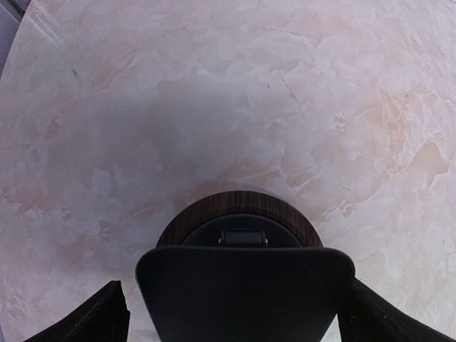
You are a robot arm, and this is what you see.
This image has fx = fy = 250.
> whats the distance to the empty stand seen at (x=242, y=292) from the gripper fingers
0.030 m
